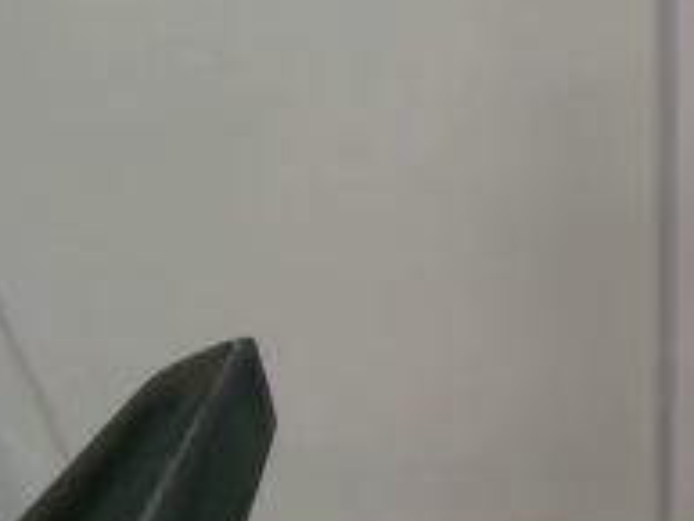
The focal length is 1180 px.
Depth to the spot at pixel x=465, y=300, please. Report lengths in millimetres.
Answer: Estimated at 671 millimetres.
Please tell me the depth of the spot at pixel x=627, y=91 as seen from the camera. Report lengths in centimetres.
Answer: Its depth is about 57.6 centimetres.
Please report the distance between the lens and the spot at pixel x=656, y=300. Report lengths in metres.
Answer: Estimated at 0.643 metres.
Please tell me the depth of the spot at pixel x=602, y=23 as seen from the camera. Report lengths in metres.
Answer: The depth is 0.561 metres.
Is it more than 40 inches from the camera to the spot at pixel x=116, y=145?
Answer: No.
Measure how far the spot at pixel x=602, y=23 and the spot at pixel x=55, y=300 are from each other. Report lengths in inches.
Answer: Estimated: 14.3 inches.
